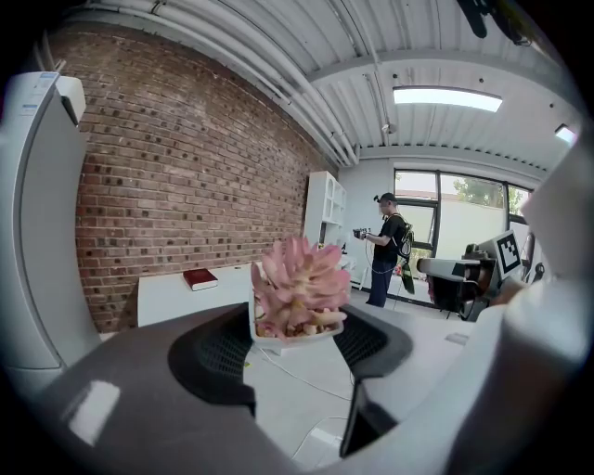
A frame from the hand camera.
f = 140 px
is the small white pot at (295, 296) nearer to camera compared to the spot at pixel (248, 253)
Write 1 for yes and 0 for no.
1
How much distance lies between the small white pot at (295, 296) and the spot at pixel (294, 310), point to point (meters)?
0.008 meters
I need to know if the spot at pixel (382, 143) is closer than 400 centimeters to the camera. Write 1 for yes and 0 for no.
1
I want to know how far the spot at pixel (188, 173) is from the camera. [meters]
0.777 meters
